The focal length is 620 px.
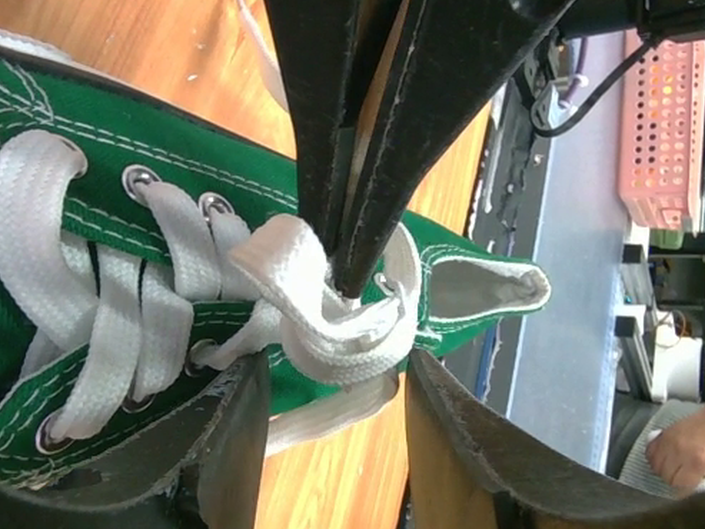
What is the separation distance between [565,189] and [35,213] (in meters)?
0.55

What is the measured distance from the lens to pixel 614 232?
80.5cm

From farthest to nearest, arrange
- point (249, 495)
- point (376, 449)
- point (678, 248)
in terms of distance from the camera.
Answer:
point (678, 248) > point (376, 449) > point (249, 495)

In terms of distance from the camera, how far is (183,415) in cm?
9.9

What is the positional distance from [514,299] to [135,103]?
0.494ft

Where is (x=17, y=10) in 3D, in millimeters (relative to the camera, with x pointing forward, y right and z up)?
(142, -77, 58)

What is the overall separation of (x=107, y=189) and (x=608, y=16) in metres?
0.46

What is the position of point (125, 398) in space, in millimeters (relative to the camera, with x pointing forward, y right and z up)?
(115, -43, -25)

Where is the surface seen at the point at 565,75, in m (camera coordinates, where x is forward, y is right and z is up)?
(0.554, 0.188, 0.167)

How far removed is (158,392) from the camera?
0.397 feet

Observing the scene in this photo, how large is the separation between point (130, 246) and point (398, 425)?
21.9 cm

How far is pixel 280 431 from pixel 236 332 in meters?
0.03

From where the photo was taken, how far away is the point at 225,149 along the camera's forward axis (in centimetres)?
15.0

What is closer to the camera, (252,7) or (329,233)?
(329,233)

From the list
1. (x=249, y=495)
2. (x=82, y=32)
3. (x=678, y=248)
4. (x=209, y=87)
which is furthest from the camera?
(x=678, y=248)

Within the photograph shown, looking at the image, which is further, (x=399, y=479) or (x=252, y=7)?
(x=399, y=479)

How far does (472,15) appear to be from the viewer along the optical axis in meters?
0.08

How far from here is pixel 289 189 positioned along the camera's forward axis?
162 millimetres

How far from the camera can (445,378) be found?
12.3cm

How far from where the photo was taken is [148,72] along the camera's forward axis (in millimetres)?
174

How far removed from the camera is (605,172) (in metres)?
0.75

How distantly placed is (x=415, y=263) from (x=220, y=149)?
55 millimetres

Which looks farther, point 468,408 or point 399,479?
point 399,479
